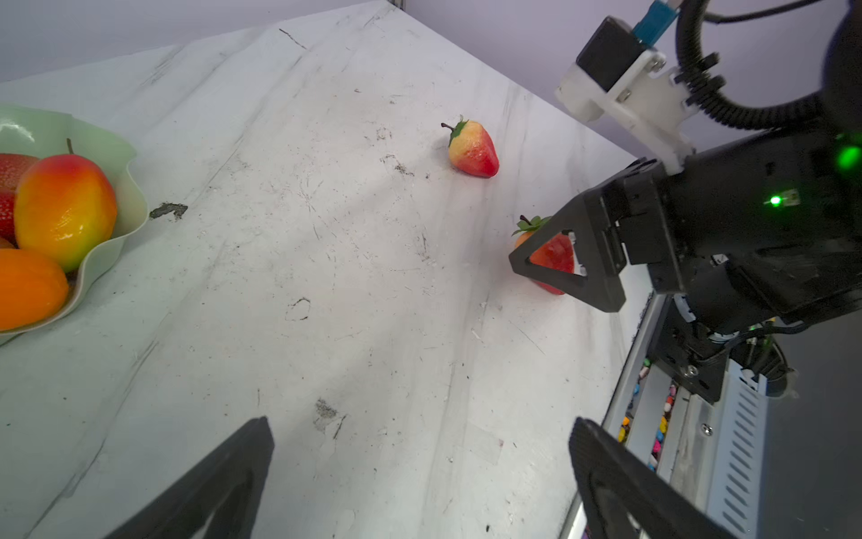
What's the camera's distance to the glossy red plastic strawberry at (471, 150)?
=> 38.3 cm
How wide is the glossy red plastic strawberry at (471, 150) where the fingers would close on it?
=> 5.8 cm
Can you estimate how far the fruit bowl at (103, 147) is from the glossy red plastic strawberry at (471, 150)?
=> 36.1 cm
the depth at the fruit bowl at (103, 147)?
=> 26.3 cm
